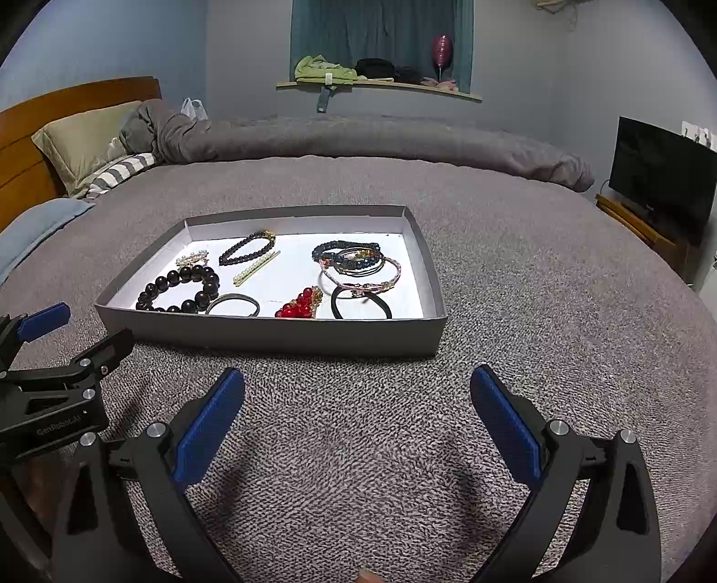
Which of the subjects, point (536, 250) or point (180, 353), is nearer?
point (180, 353)

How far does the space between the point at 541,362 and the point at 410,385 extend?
0.101 metres

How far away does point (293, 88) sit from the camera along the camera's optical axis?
173.0 centimetres

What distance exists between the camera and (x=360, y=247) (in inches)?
11.52

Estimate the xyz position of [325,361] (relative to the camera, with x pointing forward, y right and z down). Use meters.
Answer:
(0.177, -0.021, 0.045)

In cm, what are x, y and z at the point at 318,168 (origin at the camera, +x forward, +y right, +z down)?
(61.7, -9.4, -29.0)

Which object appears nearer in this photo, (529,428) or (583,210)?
(529,428)

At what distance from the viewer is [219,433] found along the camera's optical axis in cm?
8.1

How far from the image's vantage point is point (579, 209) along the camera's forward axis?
0.514 m

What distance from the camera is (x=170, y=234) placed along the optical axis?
0.290 meters

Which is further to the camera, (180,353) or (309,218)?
(309,218)

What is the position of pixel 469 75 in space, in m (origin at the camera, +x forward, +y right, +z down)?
(1.596, 0.872, -1.683)

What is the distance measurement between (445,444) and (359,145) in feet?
2.511

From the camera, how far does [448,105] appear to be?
176.4 cm

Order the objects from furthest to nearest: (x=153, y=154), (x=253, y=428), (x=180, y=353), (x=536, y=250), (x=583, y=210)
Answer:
1. (x=153, y=154)
2. (x=583, y=210)
3. (x=536, y=250)
4. (x=180, y=353)
5. (x=253, y=428)

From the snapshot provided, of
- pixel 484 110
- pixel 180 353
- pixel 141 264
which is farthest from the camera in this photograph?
pixel 484 110

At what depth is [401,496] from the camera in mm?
107

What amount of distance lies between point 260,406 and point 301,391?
1.02 inches

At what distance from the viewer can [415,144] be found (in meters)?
0.703

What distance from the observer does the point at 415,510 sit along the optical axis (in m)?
0.101

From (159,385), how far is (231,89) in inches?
97.01

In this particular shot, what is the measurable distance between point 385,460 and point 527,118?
260.2cm

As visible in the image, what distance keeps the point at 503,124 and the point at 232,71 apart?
7.381 feet
